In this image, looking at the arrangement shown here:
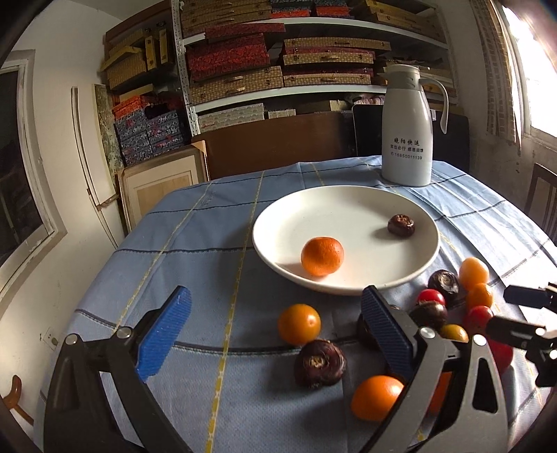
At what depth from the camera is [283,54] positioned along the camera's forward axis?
921 mm

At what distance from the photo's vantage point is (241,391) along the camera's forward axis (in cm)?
13.8

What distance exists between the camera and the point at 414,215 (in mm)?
278

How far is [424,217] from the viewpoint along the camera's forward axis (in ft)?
0.845

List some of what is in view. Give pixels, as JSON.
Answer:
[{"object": "dark brown water chestnut", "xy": [401, 225]}]

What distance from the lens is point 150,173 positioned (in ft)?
3.676

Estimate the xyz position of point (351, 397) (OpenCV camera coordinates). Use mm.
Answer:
(59, 130, 121)

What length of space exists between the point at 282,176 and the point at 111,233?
1222 mm

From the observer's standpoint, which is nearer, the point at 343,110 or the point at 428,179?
the point at 428,179

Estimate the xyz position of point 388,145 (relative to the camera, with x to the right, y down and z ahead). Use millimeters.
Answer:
(270, -199, 431)

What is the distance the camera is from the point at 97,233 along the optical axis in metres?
0.972

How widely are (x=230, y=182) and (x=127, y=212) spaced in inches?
40.41

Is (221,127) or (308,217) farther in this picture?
(221,127)

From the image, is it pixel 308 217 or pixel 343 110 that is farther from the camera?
pixel 343 110

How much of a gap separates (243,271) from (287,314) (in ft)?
0.389

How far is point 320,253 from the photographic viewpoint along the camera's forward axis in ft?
0.688

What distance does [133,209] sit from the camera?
1.176 metres

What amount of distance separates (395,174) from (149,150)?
1.408 meters
